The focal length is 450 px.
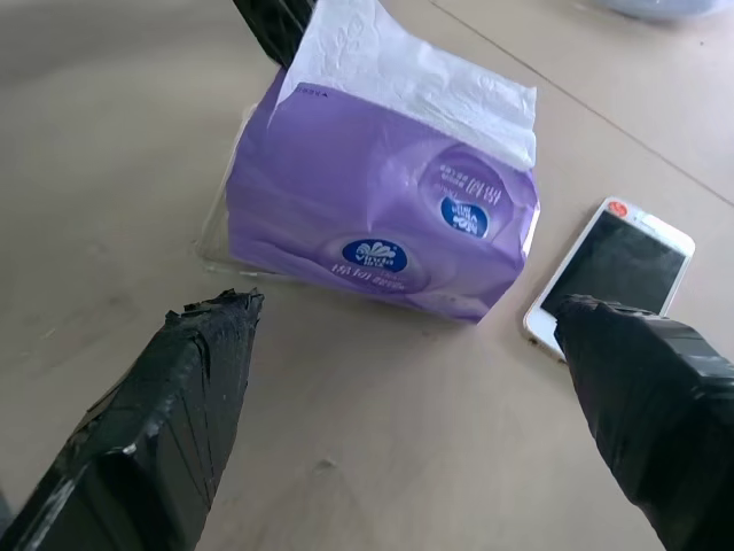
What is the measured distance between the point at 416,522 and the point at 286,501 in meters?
0.049

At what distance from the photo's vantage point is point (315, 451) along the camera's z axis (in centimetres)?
17.6

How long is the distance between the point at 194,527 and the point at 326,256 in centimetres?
11.2

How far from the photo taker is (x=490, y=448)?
182 millimetres

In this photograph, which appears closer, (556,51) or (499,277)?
(499,277)

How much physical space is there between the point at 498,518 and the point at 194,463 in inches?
5.47

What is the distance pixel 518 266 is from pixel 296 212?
0.082 metres

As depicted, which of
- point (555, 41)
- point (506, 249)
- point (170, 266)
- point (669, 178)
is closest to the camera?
point (506, 249)

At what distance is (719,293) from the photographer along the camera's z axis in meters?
0.233

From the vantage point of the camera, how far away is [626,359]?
7.6 cm

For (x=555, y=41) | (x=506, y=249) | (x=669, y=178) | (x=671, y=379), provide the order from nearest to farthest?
(x=671, y=379), (x=506, y=249), (x=669, y=178), (x=555, y=41)

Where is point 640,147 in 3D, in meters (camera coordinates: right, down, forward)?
(0.181, -0.083, 0.288)

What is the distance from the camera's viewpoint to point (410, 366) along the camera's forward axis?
7.80 inches

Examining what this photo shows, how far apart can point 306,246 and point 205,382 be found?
10.1 cm

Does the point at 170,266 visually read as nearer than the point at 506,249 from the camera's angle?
No

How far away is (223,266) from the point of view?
0.704ft

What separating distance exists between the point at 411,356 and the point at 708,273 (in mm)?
172

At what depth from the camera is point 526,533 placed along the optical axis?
0.164 metres

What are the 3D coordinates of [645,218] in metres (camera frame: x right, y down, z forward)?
(0.162, -0.033, 0.254)

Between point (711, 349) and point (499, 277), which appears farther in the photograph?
point (499, 277)

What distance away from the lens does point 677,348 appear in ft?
0.219

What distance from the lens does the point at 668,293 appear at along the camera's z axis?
22.8 cm

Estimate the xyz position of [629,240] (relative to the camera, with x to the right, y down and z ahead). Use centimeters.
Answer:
(14.6, -1.9, 24.4)
